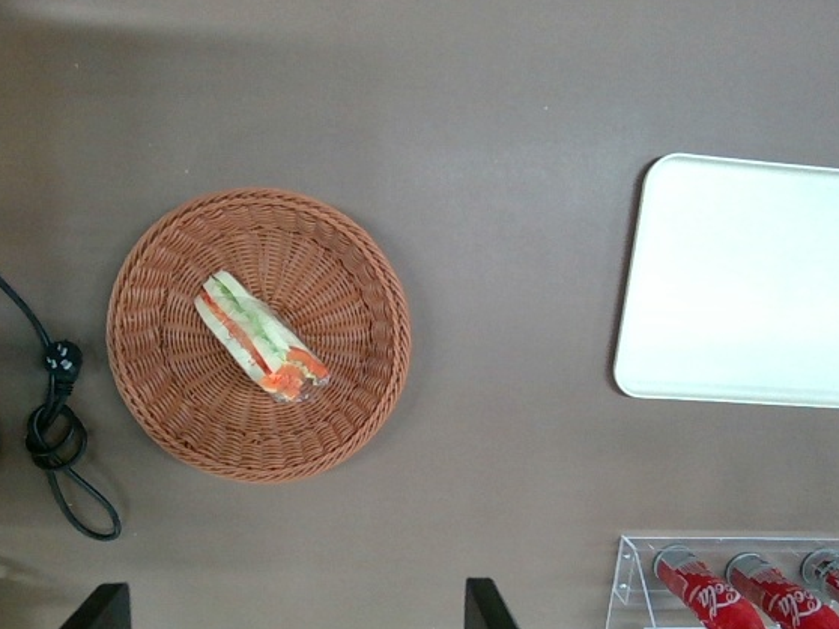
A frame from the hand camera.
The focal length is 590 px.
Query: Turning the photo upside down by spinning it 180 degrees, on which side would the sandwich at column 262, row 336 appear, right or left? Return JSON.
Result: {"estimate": "right"}
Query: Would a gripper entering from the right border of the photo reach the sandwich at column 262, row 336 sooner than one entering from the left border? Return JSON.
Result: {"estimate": "no"}
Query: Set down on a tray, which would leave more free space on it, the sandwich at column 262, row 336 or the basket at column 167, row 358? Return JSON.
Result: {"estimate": "the sandwich"}
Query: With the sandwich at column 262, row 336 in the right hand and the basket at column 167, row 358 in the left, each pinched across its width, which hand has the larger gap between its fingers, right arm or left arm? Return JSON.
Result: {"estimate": "left arm"}
